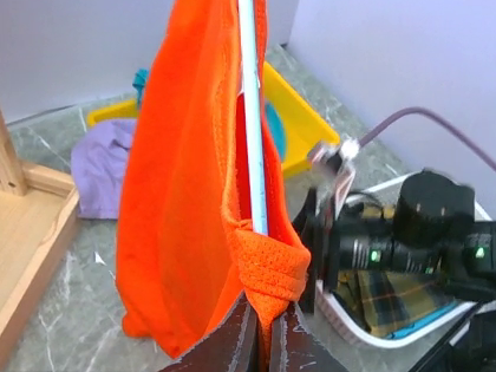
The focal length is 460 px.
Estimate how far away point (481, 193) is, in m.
0.878
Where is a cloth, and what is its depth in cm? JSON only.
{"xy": [99, 154], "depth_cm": 68.5}
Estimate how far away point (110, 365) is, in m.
0.609
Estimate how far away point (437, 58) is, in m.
0.817
